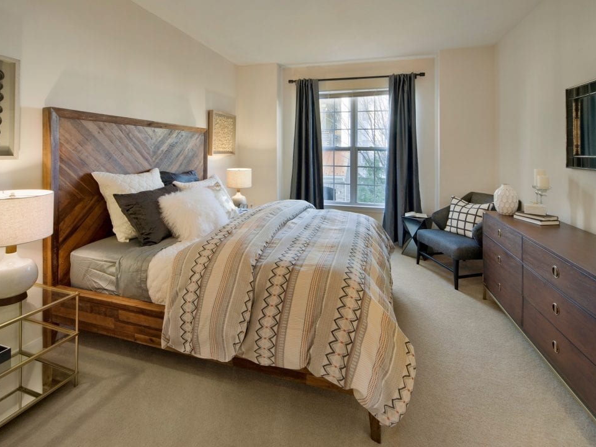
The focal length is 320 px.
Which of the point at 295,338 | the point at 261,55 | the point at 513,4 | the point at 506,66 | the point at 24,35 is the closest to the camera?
the point at 295,338

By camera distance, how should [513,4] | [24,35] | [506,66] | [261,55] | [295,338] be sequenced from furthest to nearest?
1. [261,55]
2. [506,66]
3. [513,4]
4. [24,35]
5. [295,338]

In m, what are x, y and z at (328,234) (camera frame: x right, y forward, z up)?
(0.22, 2.28, -0.08)

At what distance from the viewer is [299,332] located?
1.53 m

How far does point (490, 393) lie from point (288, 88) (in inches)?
175

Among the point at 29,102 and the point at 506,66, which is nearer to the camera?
the point at 29,102

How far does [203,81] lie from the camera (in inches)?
156

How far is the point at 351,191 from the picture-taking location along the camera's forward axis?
4.92 metres

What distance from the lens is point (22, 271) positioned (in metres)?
1.76

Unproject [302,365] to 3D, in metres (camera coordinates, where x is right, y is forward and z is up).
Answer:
(0.02, 1.52, -0.67)

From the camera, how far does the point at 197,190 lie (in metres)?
2.61

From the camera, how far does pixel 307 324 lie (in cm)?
153

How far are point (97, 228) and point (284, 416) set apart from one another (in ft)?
6.18

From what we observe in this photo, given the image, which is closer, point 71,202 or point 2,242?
point 2,242

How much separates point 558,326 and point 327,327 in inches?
49.6

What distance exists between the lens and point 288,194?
16.7ft

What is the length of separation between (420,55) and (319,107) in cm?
149

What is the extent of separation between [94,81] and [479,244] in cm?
356

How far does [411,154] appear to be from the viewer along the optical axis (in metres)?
4.36

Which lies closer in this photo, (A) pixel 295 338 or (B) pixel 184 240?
(A) pixel 295 338

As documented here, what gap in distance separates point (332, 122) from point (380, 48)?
1.23m

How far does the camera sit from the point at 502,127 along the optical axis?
3.67 metres

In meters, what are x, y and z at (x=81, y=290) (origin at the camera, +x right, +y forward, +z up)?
(-1.40, 2.18, -0.43)
